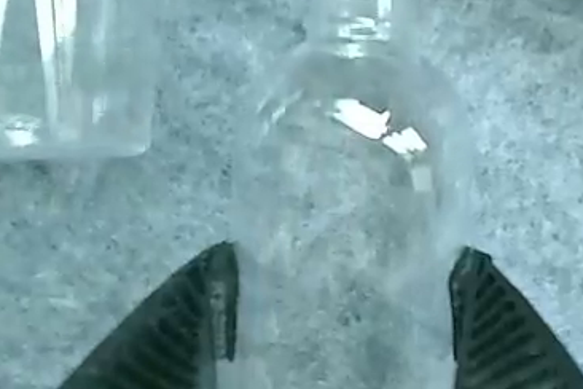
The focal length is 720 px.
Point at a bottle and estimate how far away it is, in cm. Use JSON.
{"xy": [351, 169], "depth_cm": 12.3}
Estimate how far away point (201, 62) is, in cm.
12.8
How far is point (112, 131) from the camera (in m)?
0.13
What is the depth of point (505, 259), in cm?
13.5
